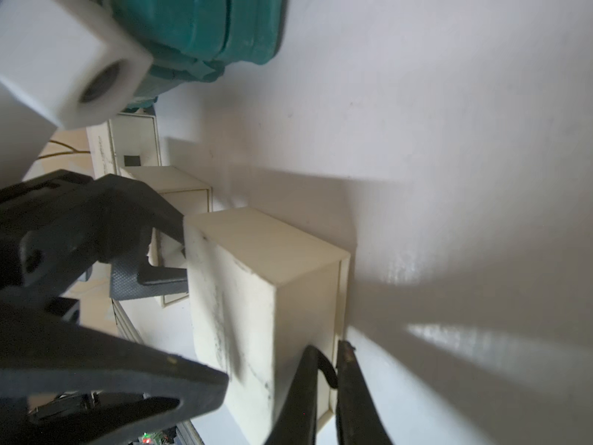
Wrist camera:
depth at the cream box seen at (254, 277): 0.08 m
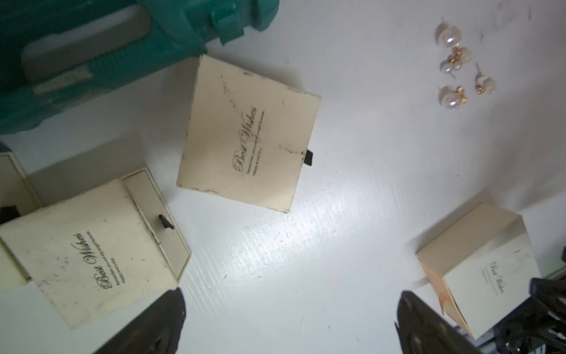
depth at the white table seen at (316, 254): 0.20 m
